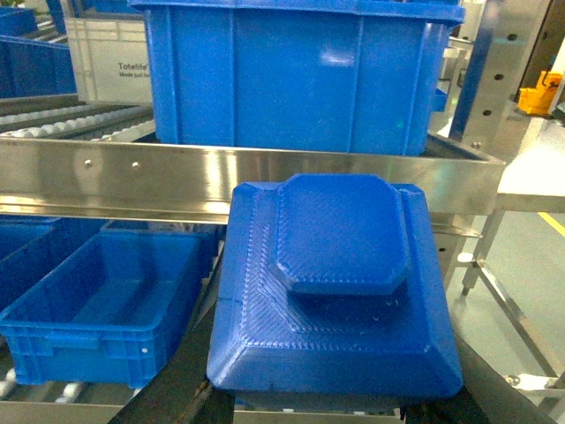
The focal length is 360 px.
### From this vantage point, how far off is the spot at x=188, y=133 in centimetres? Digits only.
42.0

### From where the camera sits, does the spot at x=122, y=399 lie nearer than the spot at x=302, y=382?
nope

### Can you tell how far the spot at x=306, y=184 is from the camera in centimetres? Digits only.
7.3

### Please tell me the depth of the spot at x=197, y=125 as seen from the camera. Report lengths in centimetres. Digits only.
41.6

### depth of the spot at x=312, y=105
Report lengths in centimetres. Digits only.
40.0

